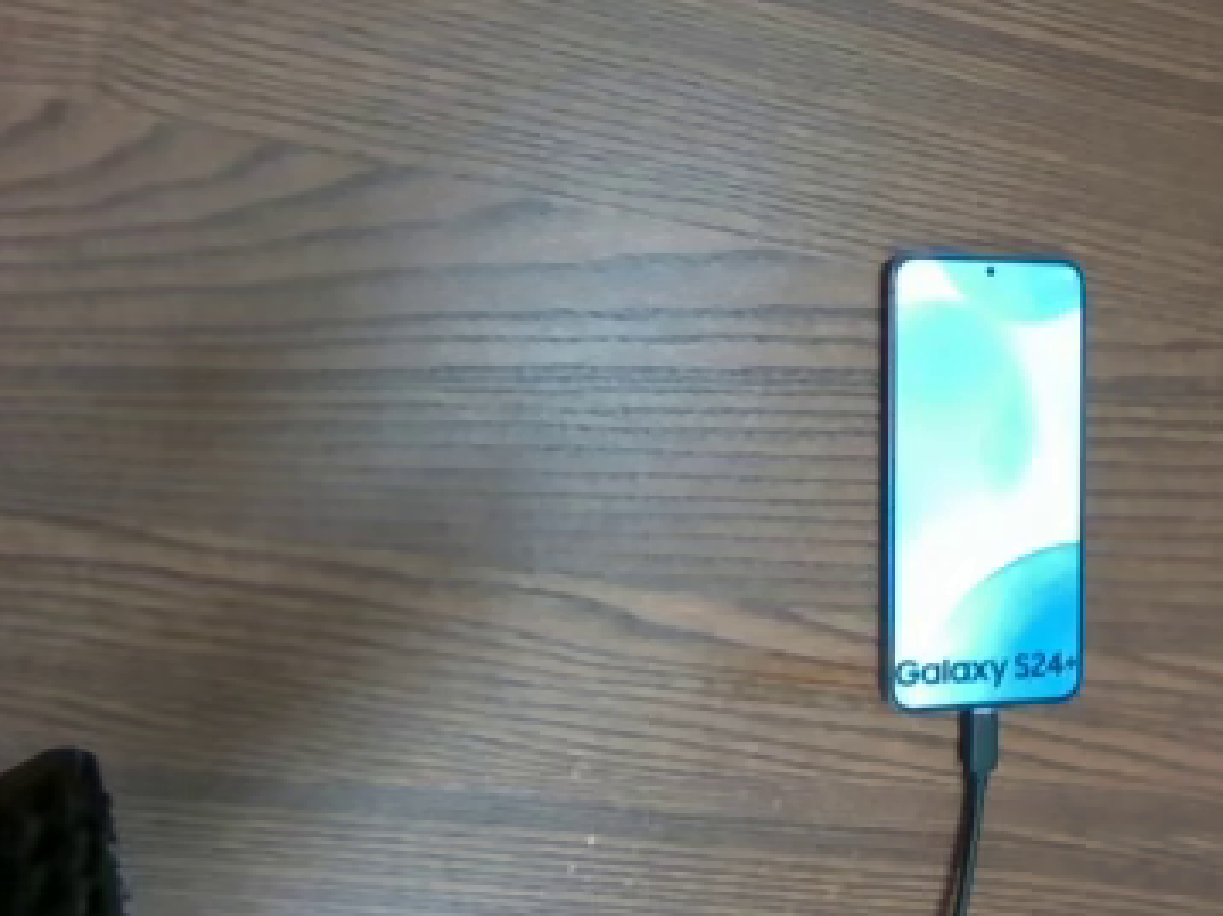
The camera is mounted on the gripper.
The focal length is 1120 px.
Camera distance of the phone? Somewhere near 15 in.
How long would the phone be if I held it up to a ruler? 6 in.
